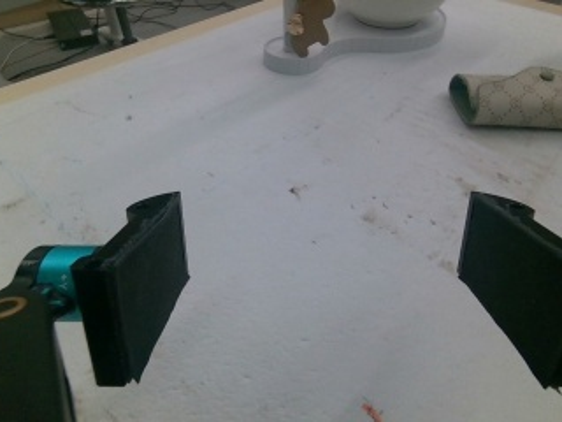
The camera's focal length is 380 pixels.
(1) please estimate depth for point <95, 115>
Reply in plain English.
Solution: The camera is separated from point <95, 115> by 12.1 in.
(2) What is the depth value of point <244, 152>? Reply in plain English.
Solution: Measured from the camera, point <244, 152> is 10.9 in away.
(3) between point <548, 213> and point <125, 143> which is further from camera
Reply in plain English.
Solution: Out of point <548, 213> and point <125, 143>, the one further from the camera is point <125, 143>.
(4) If you stretched a string from point <475, 387> straight to point <244, 152>, how long would it be? Reply in plain English.
Solution: Point <475, 387> and point <244, 152> sit about 7.8 in from each other.
(5) Does point <295, 211> appear deeper in the image than point <475, 387>? (Y/N)
Solution: Y
